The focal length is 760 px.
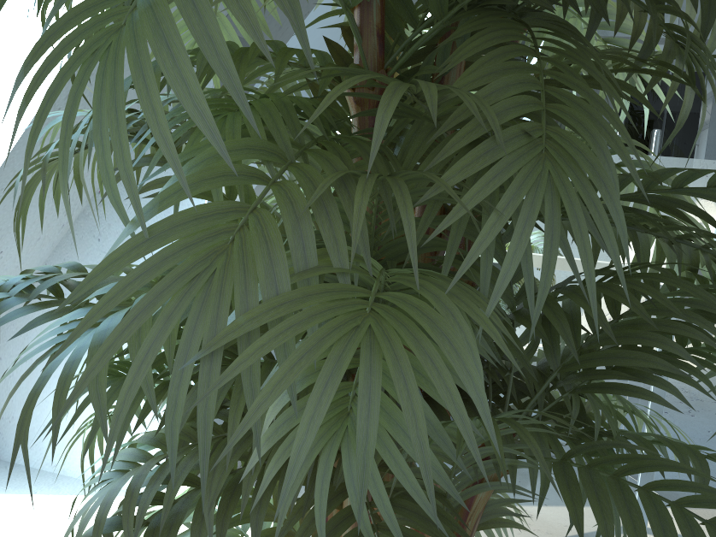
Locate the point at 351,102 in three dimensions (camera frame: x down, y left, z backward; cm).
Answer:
(-14, 1, -63)

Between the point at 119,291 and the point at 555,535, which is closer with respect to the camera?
the point at 119,291

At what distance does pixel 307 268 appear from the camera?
1.26 feet

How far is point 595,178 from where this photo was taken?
432 mm

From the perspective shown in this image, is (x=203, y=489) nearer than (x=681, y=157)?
Yes

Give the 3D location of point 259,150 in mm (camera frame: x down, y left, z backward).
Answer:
(-66, 55, -422)

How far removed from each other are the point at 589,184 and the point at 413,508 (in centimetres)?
33

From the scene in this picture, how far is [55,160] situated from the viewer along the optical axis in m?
0.75

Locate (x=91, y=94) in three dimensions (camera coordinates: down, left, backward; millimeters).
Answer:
(-423, 647, -1821)

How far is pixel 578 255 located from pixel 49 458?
5.56ft

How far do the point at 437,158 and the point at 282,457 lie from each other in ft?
0.71

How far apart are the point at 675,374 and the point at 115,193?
0.54m

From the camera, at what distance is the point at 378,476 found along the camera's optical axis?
1.52 ft

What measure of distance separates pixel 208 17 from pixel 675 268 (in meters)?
0.67

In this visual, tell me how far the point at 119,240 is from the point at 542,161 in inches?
9.4

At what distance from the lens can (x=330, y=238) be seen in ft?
1.30

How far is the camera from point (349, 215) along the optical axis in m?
0.41

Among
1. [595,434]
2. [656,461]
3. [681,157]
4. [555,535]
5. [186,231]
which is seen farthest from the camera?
[555,535]

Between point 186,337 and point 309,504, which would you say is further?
point 309,504

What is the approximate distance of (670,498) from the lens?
2.57 m

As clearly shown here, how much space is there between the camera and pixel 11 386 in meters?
2.36

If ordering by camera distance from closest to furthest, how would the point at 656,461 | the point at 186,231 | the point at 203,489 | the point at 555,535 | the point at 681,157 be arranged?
the point at 203,489 < the point at 186,231 < the point at 656,461 < the point at 681,157 < the point at 555,535

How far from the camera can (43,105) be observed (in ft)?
1.30
